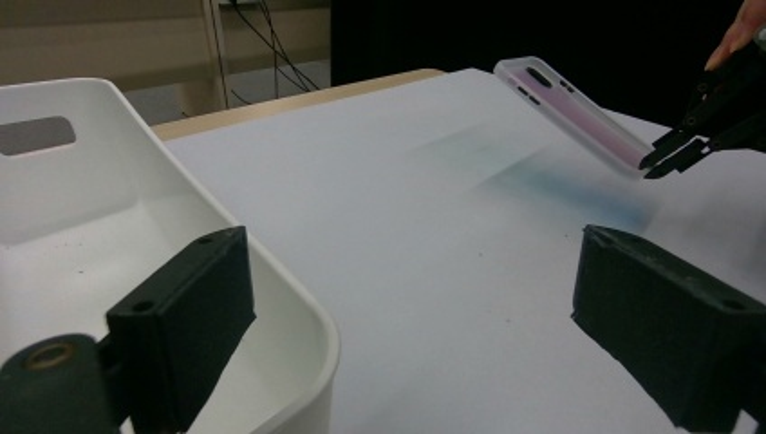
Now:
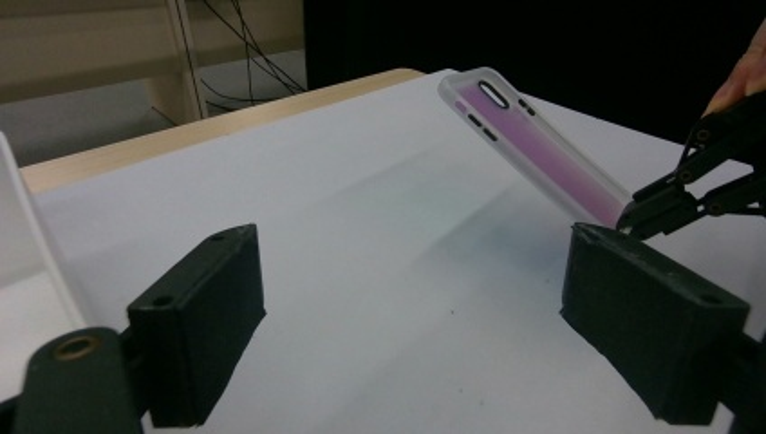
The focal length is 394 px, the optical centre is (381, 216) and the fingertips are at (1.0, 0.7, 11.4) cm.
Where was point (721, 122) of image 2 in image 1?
[716, 76]
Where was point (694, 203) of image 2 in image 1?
[701, 144]
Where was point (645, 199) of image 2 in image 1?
[662, 144]
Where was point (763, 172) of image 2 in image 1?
[754, 111]
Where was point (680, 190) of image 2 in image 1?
[688, 133]
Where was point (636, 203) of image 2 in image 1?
[655, 148]
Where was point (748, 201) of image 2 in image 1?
[743, 136]
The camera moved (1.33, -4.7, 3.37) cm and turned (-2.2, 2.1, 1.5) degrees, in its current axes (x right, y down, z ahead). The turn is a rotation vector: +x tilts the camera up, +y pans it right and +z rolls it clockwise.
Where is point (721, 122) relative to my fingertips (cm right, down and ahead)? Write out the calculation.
In image 1: (716, 76)
Lens distortion: small
Without the rotation = (716, 76) rotated by (2.2, -2.1, -1.5) degrees = (693, 55)
Disparity in y = 55 - 122 = -67 px
Pixels from centre = 55 - 216 = -161 px
Depth = (focal length × move down - pixels from centre × move ahead) / disparity = (394 × (-4.7) - (-161) × 3.37) / (-67) = (-1851.8 - (-542.57)) / (-67) = -1309.23 / (-67) = 19.5 cm
Right of the camera ≈ 17.0 cm
Down from the camera ≈ -4.8 cm
From the fingertips = (right, down, depth) - fingertips = (17.0, -4.8, 19.5) - (1.0, 0.7, 11.4) = (16.0, -5.5, 8.1) cm
Is that point where the fingertips would close? no
